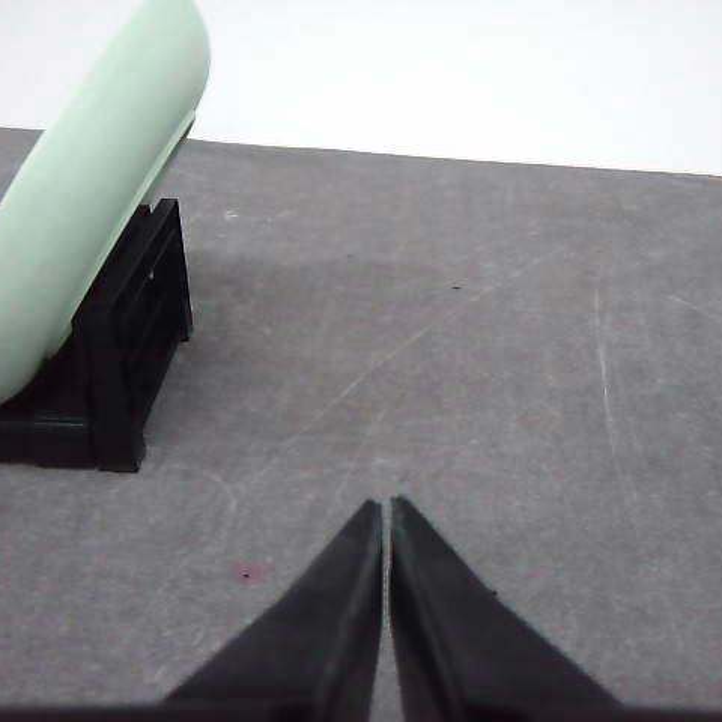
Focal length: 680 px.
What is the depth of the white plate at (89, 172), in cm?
22.3
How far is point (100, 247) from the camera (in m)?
0.23
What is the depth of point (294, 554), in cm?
26.1
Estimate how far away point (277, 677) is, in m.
0.07
